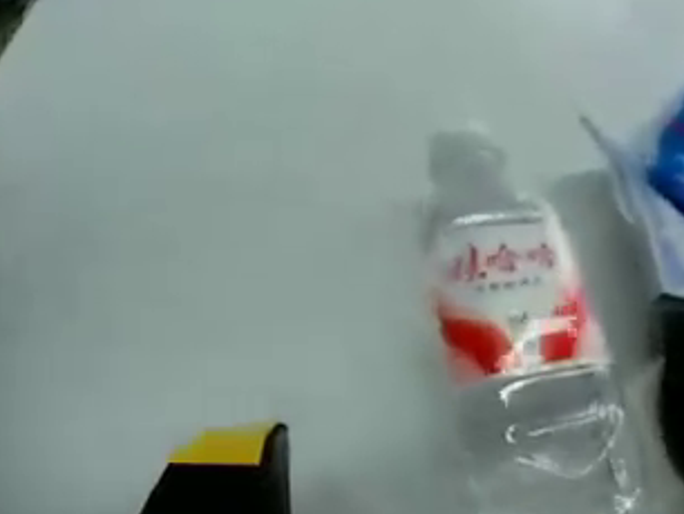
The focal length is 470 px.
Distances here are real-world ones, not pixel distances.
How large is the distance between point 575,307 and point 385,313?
0.275 feet

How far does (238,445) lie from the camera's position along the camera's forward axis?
0.10 m

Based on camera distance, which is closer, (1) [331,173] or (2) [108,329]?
(2) [108,329]

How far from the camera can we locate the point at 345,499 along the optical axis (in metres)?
0.16

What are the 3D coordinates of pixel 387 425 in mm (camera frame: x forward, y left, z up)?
(168, -14, -62)

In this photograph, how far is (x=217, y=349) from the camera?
19.1 cm

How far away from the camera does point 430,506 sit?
0.15 meters

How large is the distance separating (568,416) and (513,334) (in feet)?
0.09

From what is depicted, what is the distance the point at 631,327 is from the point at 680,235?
46 mm

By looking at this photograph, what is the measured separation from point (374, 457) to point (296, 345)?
0.174ft

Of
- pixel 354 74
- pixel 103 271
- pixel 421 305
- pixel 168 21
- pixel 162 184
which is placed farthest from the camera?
pixel 168 21

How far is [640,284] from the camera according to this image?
182mm

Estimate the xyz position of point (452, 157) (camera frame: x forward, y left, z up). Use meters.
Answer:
(0.176, -0.042, 0.038)

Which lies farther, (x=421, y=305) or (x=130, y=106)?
(x=130, y=106)

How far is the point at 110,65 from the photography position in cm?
31.2

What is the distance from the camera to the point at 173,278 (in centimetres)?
21.1

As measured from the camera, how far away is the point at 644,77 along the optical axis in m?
0.26

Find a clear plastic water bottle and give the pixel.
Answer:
(519,347)

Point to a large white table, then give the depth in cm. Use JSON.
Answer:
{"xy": [186, 124], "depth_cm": 26.5}
